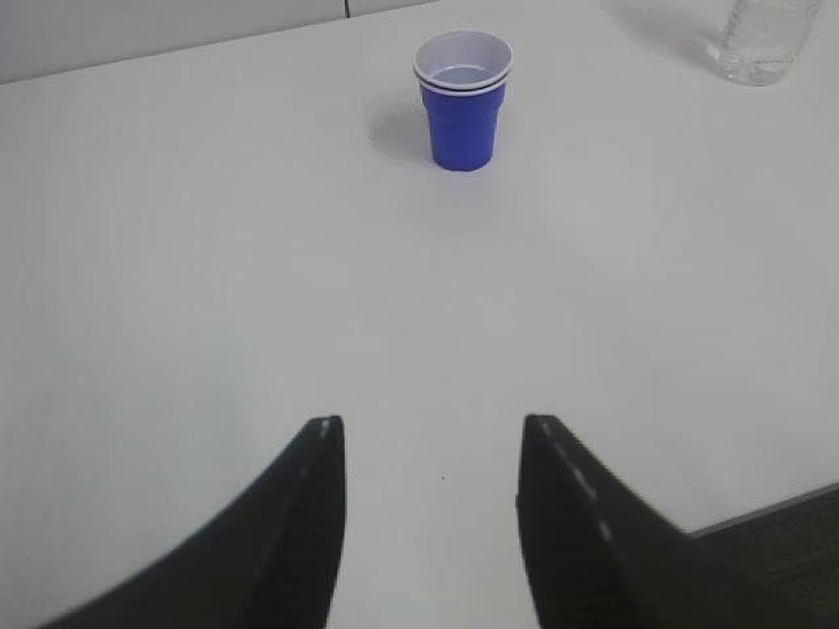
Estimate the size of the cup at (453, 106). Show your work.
True size ≈ 10.2 cm
Edge pixels: (441, 165), (469, 32)
Size in the image = √((469 - 441)² + (165 - 32)²) = 136 px
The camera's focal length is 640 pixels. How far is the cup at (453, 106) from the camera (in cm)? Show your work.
Distance from the camera = focal length × true size / size in the image = 640 × 10.2 / 136 = 48.0 cm
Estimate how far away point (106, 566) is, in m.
0.339
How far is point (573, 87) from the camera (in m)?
0.581
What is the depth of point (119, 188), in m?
0.525
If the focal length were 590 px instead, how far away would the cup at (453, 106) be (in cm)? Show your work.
Distance from the camera = focal length × true size / size in the image = 590 × 10.2 / 136 = 44.2 cm
